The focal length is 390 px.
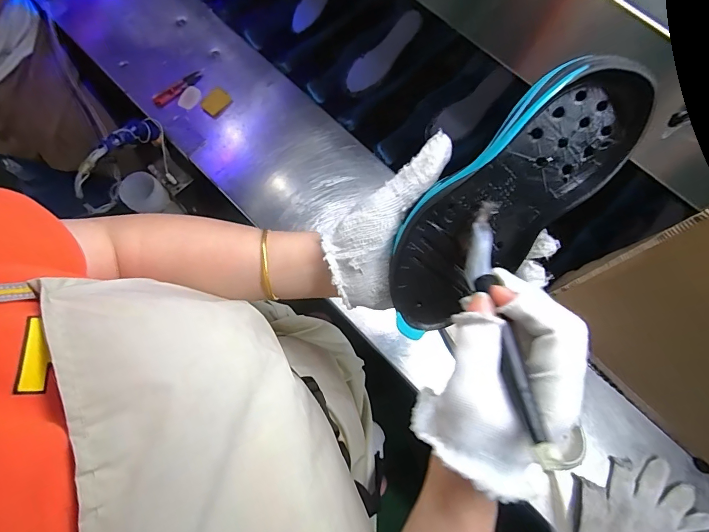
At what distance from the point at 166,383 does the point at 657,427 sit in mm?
682

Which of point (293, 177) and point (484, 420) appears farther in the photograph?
point (293, 177)

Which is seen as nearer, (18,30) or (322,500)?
(322,500)

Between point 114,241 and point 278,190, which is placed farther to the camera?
point 278,190

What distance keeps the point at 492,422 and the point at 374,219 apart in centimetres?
15.2

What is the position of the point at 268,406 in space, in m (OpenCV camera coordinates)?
(-0.051, 0.083, 0.232)

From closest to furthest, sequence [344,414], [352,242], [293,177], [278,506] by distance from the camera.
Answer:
[278,506]
[352,242]
[344,414]
[293,177]

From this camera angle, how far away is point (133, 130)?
2.121ft

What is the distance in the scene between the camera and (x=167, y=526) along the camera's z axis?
161 millimetres

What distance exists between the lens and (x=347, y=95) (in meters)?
0.808

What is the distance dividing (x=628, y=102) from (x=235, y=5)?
0.962 metres

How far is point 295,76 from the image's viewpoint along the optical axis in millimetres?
811

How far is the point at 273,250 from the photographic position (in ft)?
1.071

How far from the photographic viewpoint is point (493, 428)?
0.677ft

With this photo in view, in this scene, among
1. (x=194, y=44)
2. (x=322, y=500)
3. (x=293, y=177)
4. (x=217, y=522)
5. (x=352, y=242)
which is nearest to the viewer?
(x=217, y=522)

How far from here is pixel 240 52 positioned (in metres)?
0.782

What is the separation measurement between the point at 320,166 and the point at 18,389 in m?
0.596

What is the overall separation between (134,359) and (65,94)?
3.194 feet

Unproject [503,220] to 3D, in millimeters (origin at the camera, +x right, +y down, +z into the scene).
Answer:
(105, -32, 278)

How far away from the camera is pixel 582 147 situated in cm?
25.4

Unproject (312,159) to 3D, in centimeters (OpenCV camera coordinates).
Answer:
(-7.6, -19.2, 71.2)

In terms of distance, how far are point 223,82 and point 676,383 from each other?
90.3cm

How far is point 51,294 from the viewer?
197mm
